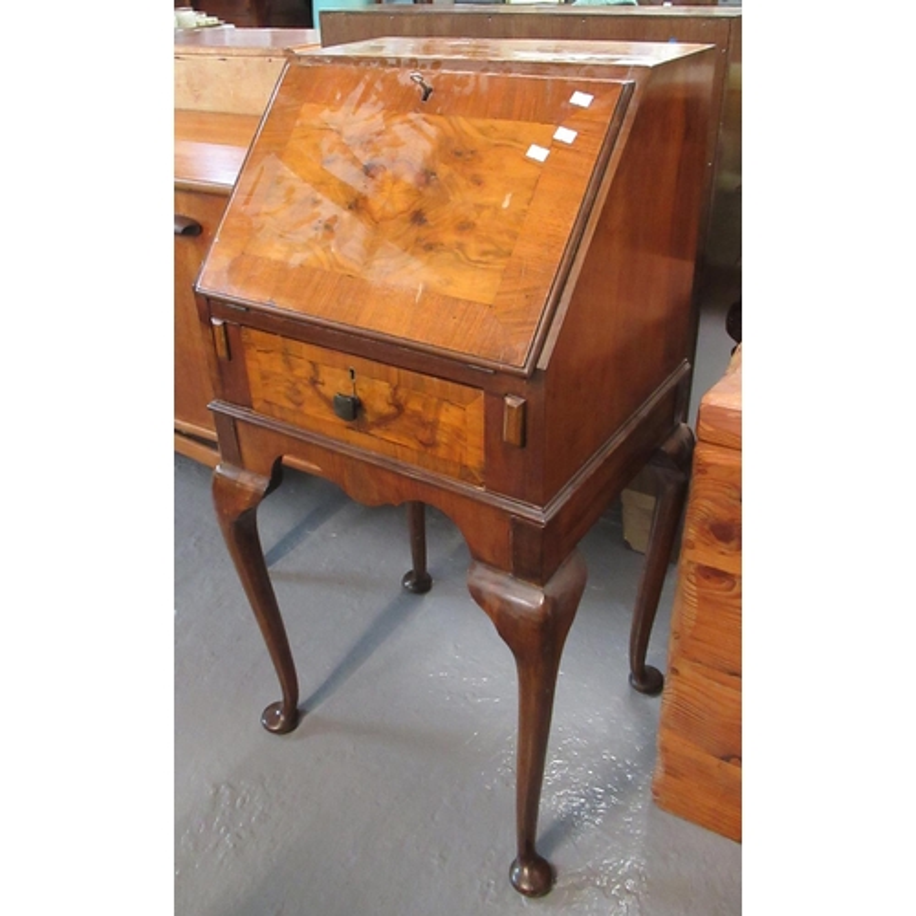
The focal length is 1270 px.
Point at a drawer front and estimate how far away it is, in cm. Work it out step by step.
Location: (381, 403)
Edges: (246, 359), (482, 444)
Apparent size = √((482 - 246)² + (444 - 359)²) = 251 px
Physical size ≈ 30.6 cm
Depth = focal length × physical size / apparent size = 1270 × 30.6 / 251 = 154.8 cm
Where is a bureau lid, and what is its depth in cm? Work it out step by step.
Location: (418, 202)
Edges: (213, 242), (601, 173)
Apparent size = √((601 - 213)² + (242 - 173)²) = 394 px
Physical size ≈ 46.6 cm
Depth = focal length × physical size / apparent size = 1270 × 46.6 / 394 = 150.2 cm
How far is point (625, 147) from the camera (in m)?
1.432
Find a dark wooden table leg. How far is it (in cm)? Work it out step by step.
Location: (537, 686)
Edges: (526, 583), (530, 894)
Apparent size = √((530 - 526)² + (894 - 583)²) = 311 px
Physical size ≈ 38.2 cm
Depth = focal length × physical size / apparent size = 1270 × 38.2 / 311 = 156.0 cm
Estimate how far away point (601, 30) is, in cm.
193.7
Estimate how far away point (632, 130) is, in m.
1.441
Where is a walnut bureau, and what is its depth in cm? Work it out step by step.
Location: (468, 325)
Edges: (482, 39), (512, 882)
Apparent size = √((512 - 482)² + (882 - 39)²) = 844 px
Physical size ≈ 101.6 cm
Depth = focal length × physical size / apparent size = 1270 × 101.6 / 844 = 152.9 cm
